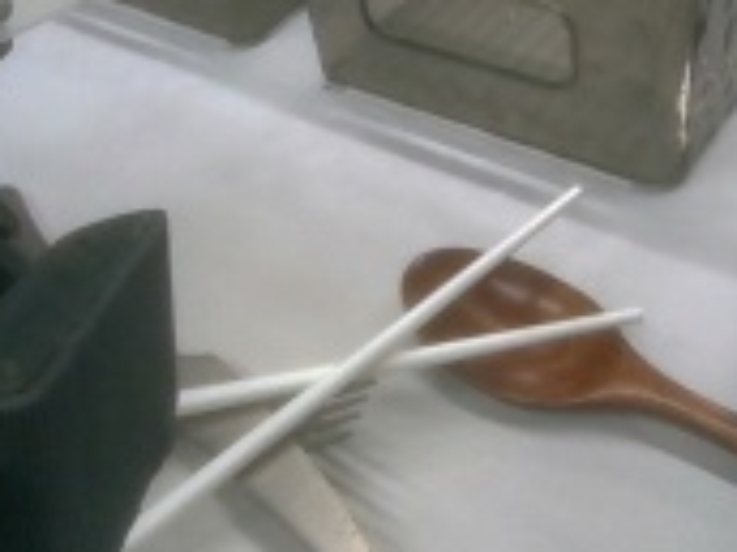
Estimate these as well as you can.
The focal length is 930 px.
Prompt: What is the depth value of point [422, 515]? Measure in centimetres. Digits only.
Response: 23.6

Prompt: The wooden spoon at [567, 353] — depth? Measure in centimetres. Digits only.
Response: 24.5

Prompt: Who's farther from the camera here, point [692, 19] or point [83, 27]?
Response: point [83, 27]

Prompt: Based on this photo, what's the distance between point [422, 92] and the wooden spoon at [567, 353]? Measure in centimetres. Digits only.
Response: 13.1

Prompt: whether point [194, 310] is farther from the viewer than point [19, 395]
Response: yes

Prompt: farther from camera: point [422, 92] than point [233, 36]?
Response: no

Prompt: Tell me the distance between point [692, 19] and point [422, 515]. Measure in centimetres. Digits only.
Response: 15.1

